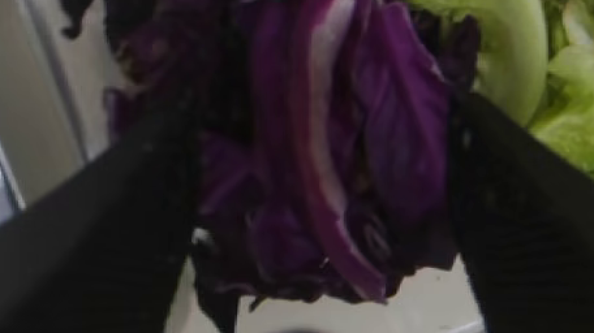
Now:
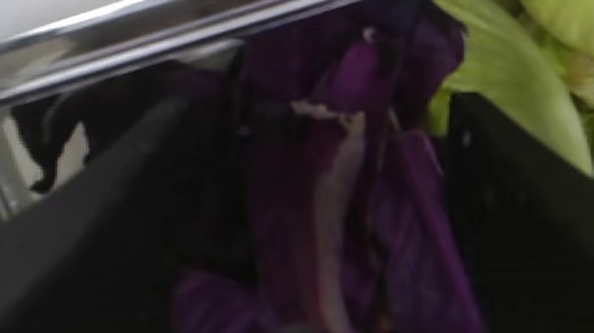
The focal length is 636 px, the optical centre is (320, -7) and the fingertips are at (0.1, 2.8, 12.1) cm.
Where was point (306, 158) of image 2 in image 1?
[303, 14]
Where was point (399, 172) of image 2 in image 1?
[380, 39]
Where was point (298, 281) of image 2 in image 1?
[291, 128]
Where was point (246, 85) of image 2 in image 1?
out of view
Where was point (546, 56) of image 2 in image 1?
out of view
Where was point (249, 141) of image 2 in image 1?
[251, 6]
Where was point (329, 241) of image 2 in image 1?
[320, 85]
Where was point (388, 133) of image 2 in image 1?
[373, 2]
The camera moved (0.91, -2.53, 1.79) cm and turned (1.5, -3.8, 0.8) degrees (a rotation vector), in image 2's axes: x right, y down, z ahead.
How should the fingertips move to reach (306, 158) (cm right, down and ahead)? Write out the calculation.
Match in image 1: (303, 14)
Lens distortion: small
With the camera's turn undone = (303, 14) rotated by (-1.5, 3.8, -0.8) degrees = (346, 31)
Disparity in y = 31 − 158 = -127 px
Pixels from centre = 31 − (-7) = 38 px
Depth = (focal length × move down − pixels from centre × move ahead) / disparity = (636 × (-2.53) − 38 × 1.79) / (-127) = (-1609.08 − 68.02) / (-127) = -1677.1 / (-127) = 13.2 cm
Right of the camera = (x − centre x) × depth / focal length = (306 − 320) × 13.2 / 636 = -0.3 cm
Down from the camera = (y − centre y) × depth / focal length = (158 − (-7)) × 13.2 / 636 = 3.4 cm
From the fingertips = (right, down, depth) − fingertips = (-0.3, 3.4, 13.2) − (0.1, 2.8, 12.1) = (-0.4, 0.6, 1.1) cm
Is that point where the fingertips would close? maybe
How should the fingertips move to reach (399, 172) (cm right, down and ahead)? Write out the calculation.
Match in image 1: (380, 39)
Lens distortion: small
With the camera's turn undone = (380, 39) rotated by (-1.5, 3.8, -0.8) degrees = (424, 55)
Disparity in y = 55 − 172 = -117 px
Pixels from centre = 55 − (-7) = 62 px
Depth = (focal length × move down − pixels from centre × move ahead) / disparity = (636 × (-2.53) − 62 × 1.79) / (-117) = (-1609.08 − 110.98) / (-117) = -1720.06 / (-117) = 14.7 cm
Right of the camera = (x − centre x) × depth / focal length = (399 − 320) × 14.7 / 636 = 1.8 cm
Down from the camera = (y − centre y) × depth / focal length = (172 − (-7)) × 14.7 / 636 = 4.1 cm
From the fingertips = (right, down, depth) − fingertips = (1.8, 4.1, 14.7) − (0.1, 2.8, 12.1) = (1.7, 1.3, 2.6) cm
Is that point where the fingertips would close? no
